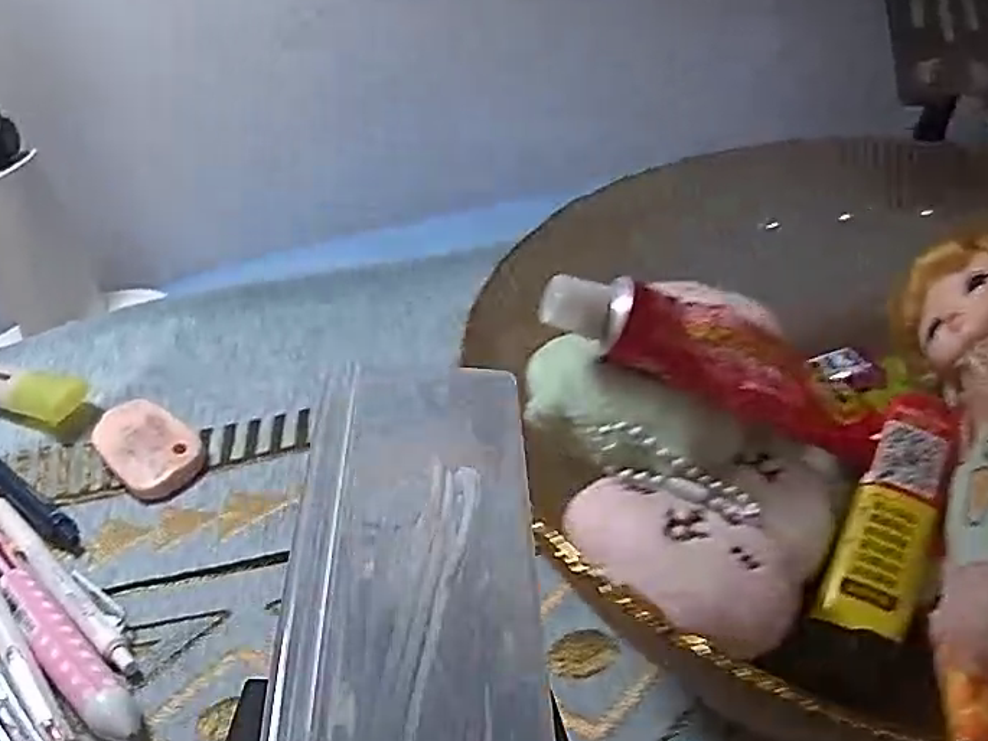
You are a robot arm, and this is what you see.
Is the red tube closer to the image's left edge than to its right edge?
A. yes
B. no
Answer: B
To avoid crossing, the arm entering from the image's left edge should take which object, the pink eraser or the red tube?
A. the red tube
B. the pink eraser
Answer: B
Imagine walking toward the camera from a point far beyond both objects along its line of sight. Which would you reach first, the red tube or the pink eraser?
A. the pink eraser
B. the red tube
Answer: A
